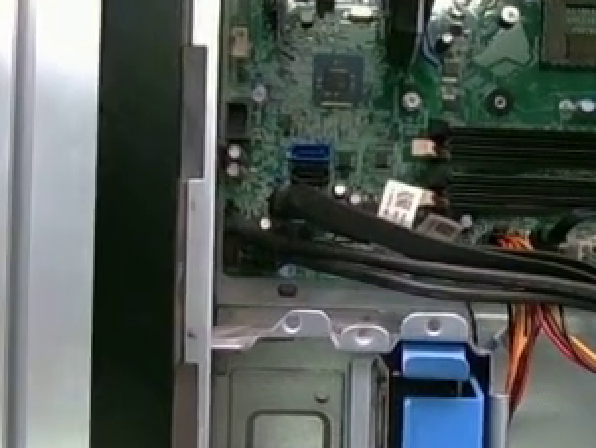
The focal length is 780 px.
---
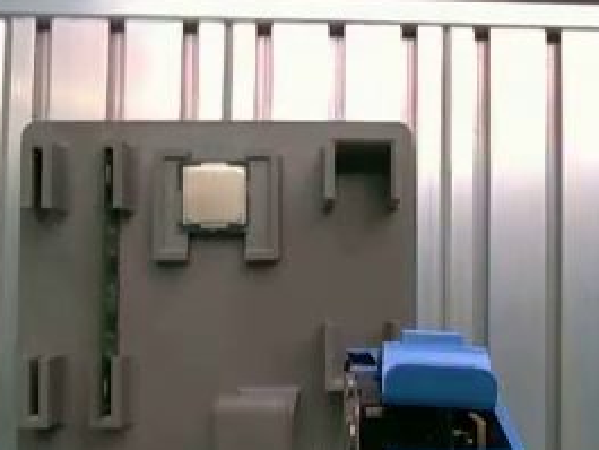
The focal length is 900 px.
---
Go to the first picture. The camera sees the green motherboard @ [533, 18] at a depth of 349 mm.
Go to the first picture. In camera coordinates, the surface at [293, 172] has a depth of 343 mm.
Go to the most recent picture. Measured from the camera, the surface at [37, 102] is 494 mm away.
